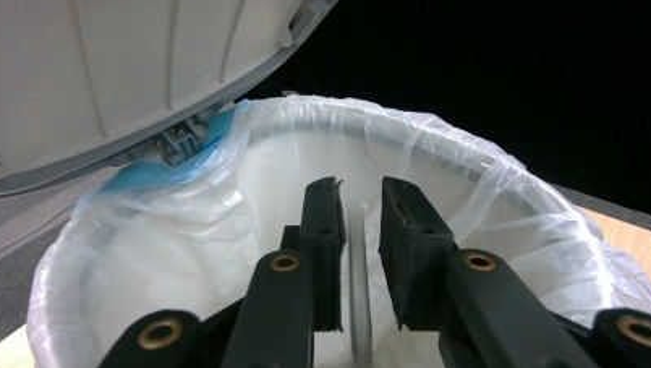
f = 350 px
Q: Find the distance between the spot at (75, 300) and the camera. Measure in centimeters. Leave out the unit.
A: 14.0
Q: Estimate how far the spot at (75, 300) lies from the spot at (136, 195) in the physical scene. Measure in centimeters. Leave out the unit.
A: 5.5
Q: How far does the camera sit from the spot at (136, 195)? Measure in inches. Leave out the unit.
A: 7.0
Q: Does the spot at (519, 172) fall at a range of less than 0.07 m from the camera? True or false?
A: false
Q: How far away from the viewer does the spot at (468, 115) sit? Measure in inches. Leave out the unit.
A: 24.6
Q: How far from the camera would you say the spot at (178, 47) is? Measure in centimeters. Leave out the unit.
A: 14.7
